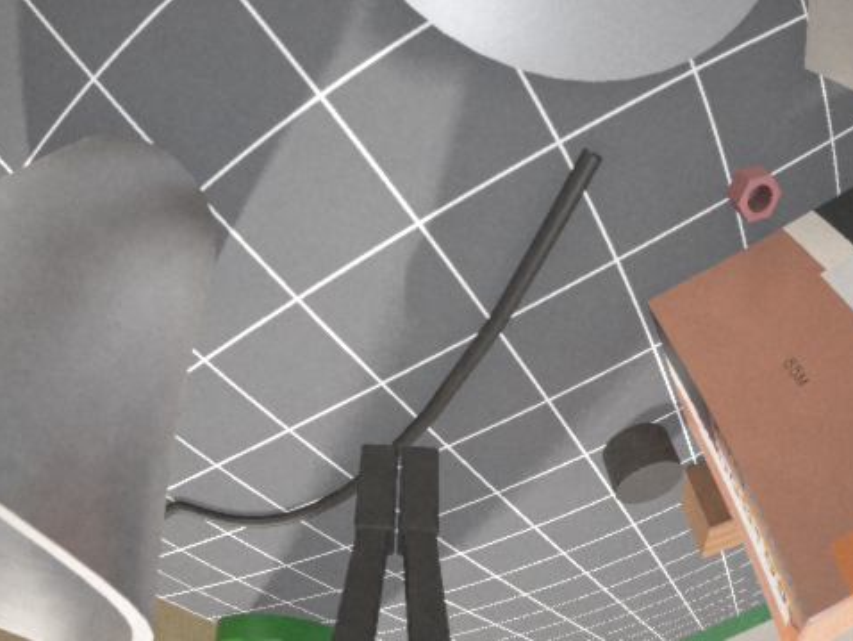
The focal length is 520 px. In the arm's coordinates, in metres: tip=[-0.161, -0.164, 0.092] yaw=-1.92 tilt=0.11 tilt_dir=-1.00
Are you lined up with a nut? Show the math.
Nut: at (761, 199)
Going straight down, the gripper lands at: (396, 356)
Error right in the picture ≈ 0.096 m
Error up in the picture ≈ 0.060 m
Picture right, in the arm's axes = (cos(yaw), sin(yaw)) = (cos(-1.92), sin(-1.92)) = (-0.342, -0.940)
Picture up, in the arm's axes = (-sin(yaw), cos(yaw)) = (0.940, -0.342)
Move = error right · picture right + error up · picture up = 0.096 · (-0.342, -0.940) + 0.060 · (0.940, -0.342) = (0.024, -0.111) m
Goal = tip + move = (-0.161, -0.164) + (0.024, -0.111) = (-0.137, -0.275) m
Length of the move = √(0.024² + (-0.111)²) = 0.114 m
Lined up (within 0.02 m)? 0.114 ≥ 0.02, so no
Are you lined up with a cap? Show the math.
Cap: at (641, 463)
Going straight down, the gripper lands at: (396, 356)
Error right in the picture ≈ 0.085 m
Error up in the picture ≈ -0.035 m
Picture right, in the arm's axes = (cos(yaw), sin(yaw)) = (cos(-1.92), sin(-1.92)) = (-0.342, -0.940)
Picture up, in the arm's axes = (-sin(yaw), cos(yaw)) = (0.940, -0.342)
Move = error right · picture right + error up · picture up = 0.085 · (-0.342, -0.940) + (-0.035) · (0.940, -0.342) = (-0.062, -0.068) m
Goal = tip + move = (-0.161, -0.164) + (-0.062, -0.068) = (-0.223, -0.232) m
Length of the move = √((-0.062)² + (-0.068)²) = 0.092 m
Lined up (within 0.02 m)? 0.092 ≥ 0.02, so no
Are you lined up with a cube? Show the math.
Cube: at (707, 511)
Going straight down, the gripper lands at: (396, 356)
Error right in the picture ≈ 0.127 m
Error up in the picture ≈ -0.065 m
Picture right, in the arm's axes = (cos(yaw), sin(yaw)) = (cos(-1.92), sin(-1.92)) = (-0.342, -0.940)
Picture up, in the arm's axes = (-sin(yaw), cos(yaw)) = (0.940, -0.342)
Move = error right · picture right + error up · picture up = 0.127 · (-0.342, -0.940) + (-0.065) · (0.940, -0.342) = (-0.105, -0.097) m
Goal = tip + move = (-0.161, -0.164) + (-0.105, -0.097) = (-0.266, -0.261) m
Length of the move = √((-0.105)² + (-0.097)²) = 0.143 m
Lined up (within 0.02 m)? 0.143 ≥ 0.02, so no
